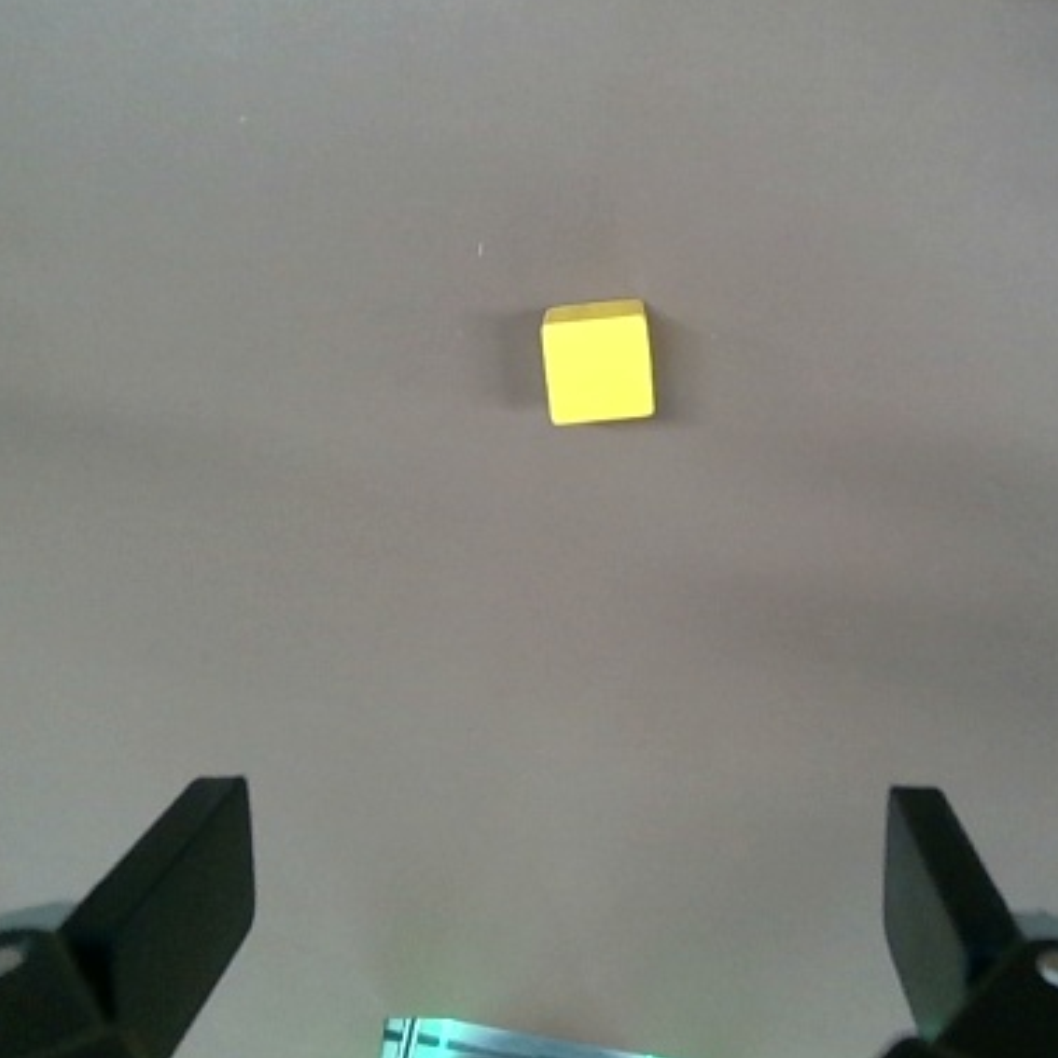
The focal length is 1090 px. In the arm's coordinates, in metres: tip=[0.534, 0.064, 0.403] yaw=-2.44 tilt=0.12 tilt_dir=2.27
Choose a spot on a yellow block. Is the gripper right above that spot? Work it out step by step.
Yellow block: pixel (597, 342)
Going straight down, the gripper lands at: (619, 368)
Error right in the image ≈ -0.010 m
Error up in the image ≈ 0.013 m
Image right, in the arm's axes = (cos(yaw), sin(yaw)) = (cos(-2.44), sin(-2.44)) = (-0.764, -0.645)
Image up, in the arm's axes = (-sin(yaw), cos(yaw)) = (0.645, -0.764)
Move = error right × image right + error up × image up = -0.010 × (-0.764, -0.645) + 0.013 × (0.645, -0.764) = (0.016, -0.003) m
Goal = tip + move = (0.534, 0.064) + (0.016, -0.003) = (0.550, 0.061) m
Length of the move = √(0.016² + (-0.003)²) = 0.016 m
Lined up (within 0.02 m)? 0.016 < 0.02, so yes
